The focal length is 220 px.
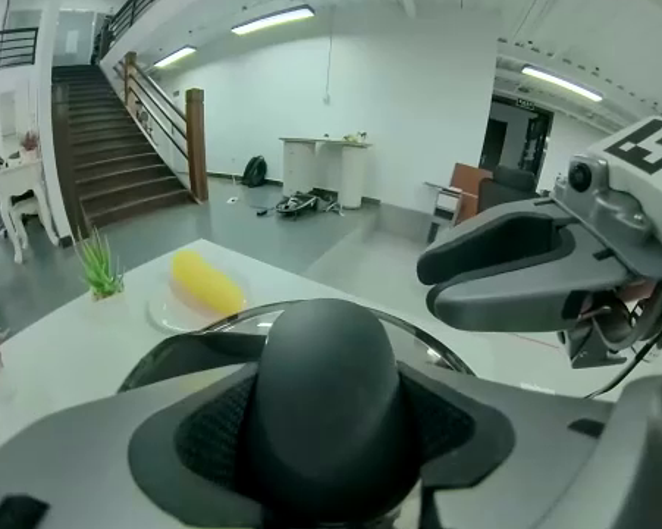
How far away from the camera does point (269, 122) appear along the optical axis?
2.88 metres

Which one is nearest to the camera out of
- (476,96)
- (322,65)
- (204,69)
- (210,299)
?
(210,299)

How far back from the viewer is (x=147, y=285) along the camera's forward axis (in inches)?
12.04

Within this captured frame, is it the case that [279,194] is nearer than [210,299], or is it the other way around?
[210,299]

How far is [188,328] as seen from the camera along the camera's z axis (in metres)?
0.25

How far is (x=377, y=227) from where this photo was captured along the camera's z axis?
2708mm

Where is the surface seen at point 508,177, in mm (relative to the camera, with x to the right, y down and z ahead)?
(1414, -674, 1417)

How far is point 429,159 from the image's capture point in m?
2.31

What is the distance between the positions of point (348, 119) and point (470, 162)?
61.04 inches

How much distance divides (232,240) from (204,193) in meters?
1.26

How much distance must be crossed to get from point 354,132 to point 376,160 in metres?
0.46

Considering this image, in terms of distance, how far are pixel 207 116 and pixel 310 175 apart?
8.658ft

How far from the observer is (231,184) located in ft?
10.34

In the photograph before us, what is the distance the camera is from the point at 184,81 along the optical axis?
3.09 meters

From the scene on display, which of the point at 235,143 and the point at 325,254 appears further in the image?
the point at 235,143

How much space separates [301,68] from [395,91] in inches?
52.56

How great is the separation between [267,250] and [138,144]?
8.550 feet

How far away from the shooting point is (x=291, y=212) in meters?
2.08

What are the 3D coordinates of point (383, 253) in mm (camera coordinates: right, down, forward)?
(525, -107, 2166)

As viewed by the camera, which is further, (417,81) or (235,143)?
(235,143)

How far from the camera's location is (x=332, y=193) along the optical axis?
2936mm

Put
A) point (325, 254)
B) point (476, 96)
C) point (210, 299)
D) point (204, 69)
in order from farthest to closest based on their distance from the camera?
point (204, 69), point (476, 96), point (325, 254), point (210, 299)

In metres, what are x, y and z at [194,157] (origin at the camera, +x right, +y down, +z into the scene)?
(-1.520, -1.181, 2.064)
